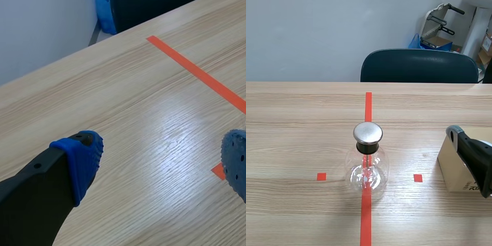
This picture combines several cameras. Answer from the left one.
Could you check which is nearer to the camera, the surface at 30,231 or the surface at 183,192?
It looks like the surface at 30,231 is nearer.
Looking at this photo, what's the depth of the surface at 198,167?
The depth is 298 mm.
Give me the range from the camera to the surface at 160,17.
It's 554 mm away.
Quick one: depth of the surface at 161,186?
About 293 mm from the camera.
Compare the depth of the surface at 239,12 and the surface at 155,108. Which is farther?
Probably the surface at 239,12.
